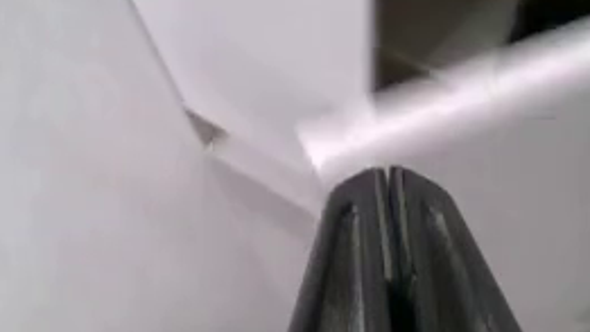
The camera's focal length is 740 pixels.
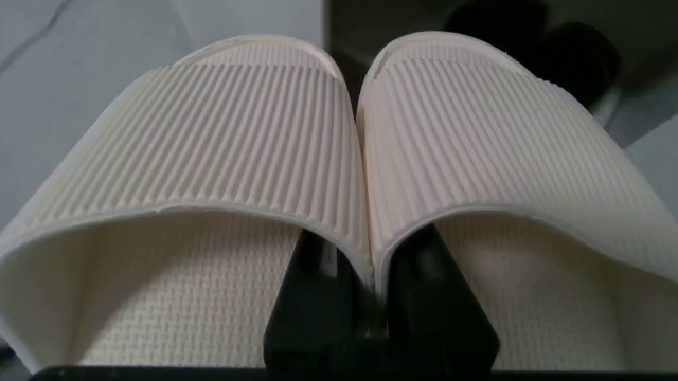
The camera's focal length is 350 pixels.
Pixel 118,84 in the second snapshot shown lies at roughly 95 centimetres from the camera.
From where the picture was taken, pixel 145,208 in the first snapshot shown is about 112 centimetres away.
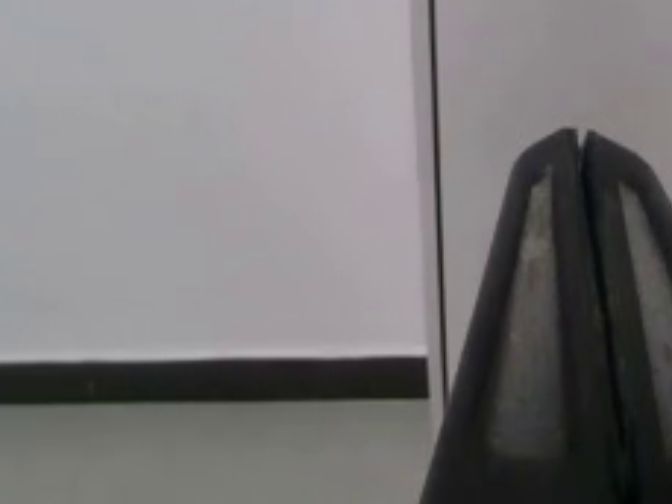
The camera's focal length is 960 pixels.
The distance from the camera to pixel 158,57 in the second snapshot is 98 centimetres.
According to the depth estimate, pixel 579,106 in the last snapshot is 54 centimetres from the camera.
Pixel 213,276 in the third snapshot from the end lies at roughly 107 centimetres from the camera.
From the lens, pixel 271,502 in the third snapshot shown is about 116 centimetres away.
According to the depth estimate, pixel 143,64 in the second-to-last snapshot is 98 centimetres from the camera.
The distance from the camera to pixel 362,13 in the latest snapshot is 86 centimetres.
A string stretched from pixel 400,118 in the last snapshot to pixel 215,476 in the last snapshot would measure 52 centimetres.
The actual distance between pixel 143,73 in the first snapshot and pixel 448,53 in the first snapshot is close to 59 centimetres.
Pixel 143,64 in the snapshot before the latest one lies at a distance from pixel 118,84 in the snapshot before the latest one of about 9 centimetres.
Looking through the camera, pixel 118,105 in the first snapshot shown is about 118 centimetres away.
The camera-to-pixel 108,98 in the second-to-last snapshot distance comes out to 93 centimetres.
